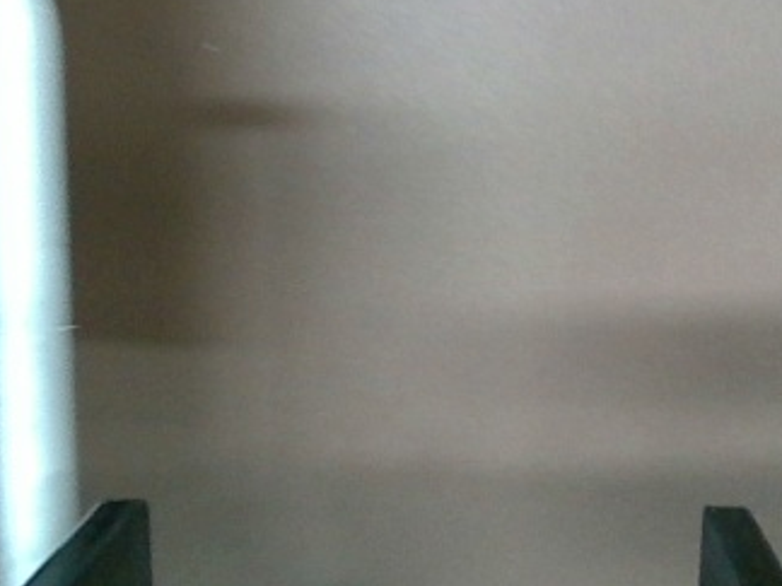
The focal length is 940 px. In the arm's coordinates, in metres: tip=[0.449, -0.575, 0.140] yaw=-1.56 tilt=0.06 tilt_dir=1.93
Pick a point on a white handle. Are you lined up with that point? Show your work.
White handle: pixel (8, 285)
Going straight down, the gripper lands at: (483, 311)
Error right in the picture ≈ -0.079 m
Error up in the picture ≈ 0.043 m
Picture right, in the arm's axes = (cos(yaw), sin(yaw)) = (cos(-1.56), sin(-1.56)) = (0.011, -1.000)
Picture up, in the arm's axes = (-sin(yaw), cos(yaw)) = (1.000, 0.011)
Move = error right * picture right + error up * picture up = -0.079 * (0.011, -1.000) + 0.043 * (1.000, 0.011) = (0.042, 0.079) m
Goal = tip + move = (0.449, -0.575) + (0.042, 0.079) = (0.491, -0.496) m
Length of the move = sqrt(0.042^2 + 0.079^2) = 0.089 m
Lined up (within 0.02 m)? 0.089 >= 0.02, so no
